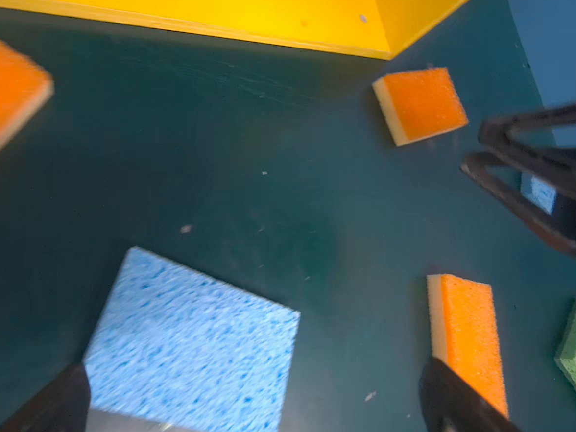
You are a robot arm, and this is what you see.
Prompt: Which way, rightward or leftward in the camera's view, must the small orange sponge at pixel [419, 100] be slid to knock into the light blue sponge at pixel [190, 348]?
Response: leftward

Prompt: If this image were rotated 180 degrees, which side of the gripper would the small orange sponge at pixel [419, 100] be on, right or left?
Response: left

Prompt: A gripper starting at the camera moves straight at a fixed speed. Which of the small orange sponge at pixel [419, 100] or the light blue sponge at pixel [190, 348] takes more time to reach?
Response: the small orange sponge

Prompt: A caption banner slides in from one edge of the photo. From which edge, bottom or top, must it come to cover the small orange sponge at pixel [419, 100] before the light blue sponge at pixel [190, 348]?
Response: top

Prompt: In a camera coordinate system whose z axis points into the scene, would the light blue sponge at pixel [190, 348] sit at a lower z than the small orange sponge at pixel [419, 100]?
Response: yes

